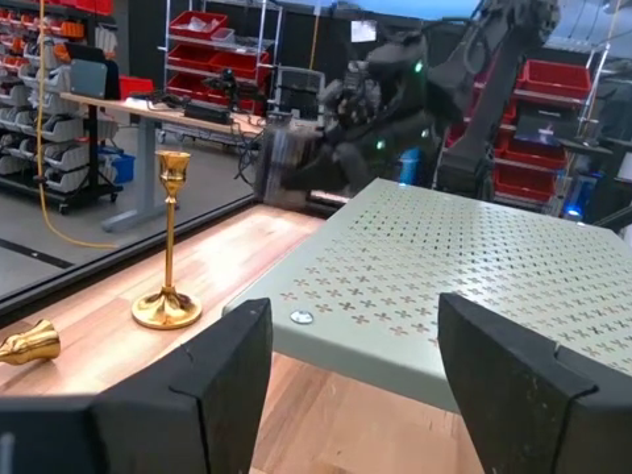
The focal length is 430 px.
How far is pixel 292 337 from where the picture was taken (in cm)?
16.6

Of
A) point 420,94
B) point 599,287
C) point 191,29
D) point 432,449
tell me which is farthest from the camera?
point 191,29

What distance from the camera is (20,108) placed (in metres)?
2.850

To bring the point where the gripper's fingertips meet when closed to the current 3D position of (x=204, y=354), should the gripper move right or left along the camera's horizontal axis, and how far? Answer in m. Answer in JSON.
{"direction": "left", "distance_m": 0.030}

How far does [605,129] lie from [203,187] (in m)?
3.535

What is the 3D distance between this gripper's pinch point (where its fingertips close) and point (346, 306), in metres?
0.082

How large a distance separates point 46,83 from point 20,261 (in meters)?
1.119

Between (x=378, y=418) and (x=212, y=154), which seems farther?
(x=212, y=154)

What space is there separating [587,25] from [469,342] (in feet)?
14.991

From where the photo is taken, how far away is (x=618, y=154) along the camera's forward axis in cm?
339.9

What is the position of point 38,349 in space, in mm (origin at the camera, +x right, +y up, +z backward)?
(-214, -87, -328)

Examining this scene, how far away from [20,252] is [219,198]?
1.384 m

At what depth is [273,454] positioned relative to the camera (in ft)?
0.958

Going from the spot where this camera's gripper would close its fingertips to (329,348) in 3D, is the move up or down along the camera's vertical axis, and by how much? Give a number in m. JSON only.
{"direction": "down", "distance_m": 0.022}

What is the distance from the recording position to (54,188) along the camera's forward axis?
2.923 m

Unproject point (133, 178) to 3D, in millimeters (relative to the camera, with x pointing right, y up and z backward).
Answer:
(-1516, 486, -3550)

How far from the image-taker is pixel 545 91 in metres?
4.090

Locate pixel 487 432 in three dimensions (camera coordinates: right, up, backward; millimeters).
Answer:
(33, -38, -81)

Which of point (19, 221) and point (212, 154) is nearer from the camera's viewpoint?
point (19, 221)

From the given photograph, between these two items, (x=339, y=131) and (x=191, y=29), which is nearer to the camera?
(x=339, y=131)

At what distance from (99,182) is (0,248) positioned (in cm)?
99.3

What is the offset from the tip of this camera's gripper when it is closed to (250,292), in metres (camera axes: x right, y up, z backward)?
(-0.039, -0.004, -0.075)

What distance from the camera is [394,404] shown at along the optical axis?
1.173ft

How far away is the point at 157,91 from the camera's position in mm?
2685

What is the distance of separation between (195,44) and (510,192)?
3348mm

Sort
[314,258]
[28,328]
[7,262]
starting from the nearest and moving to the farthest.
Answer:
[314,258], [28,328], [7,262]

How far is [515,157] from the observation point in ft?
14.288
